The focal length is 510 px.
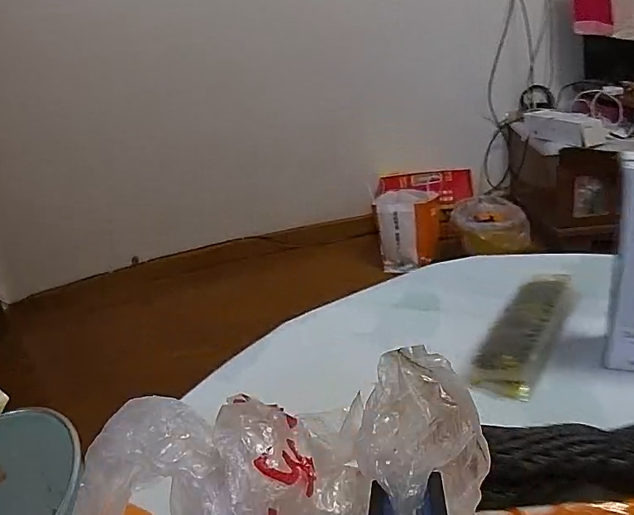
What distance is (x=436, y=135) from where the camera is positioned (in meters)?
1.972

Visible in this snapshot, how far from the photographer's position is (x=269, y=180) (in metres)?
2.063

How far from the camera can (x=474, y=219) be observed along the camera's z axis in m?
1.623

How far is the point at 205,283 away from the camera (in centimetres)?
201.0

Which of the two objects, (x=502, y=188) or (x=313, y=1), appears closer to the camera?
(x=313, y=1)

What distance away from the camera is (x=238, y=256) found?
7.065 ft

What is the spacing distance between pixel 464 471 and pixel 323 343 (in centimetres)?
24.0

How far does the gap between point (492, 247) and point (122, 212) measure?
4.945ft

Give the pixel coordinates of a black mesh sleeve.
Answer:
(587, 464)

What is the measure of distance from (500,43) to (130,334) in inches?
69.70

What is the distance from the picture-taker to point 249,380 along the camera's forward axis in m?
0.329

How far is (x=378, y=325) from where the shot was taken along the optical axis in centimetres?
35.5

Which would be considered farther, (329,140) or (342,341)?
(329,140)

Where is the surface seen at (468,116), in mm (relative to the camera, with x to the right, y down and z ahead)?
(577, -584, 1932)

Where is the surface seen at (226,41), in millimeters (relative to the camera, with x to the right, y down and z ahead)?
(-366, -836, 1821)

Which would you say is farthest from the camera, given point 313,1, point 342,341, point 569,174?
point 313,1

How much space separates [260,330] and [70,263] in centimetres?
115.8

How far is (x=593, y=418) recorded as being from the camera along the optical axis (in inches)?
9.44
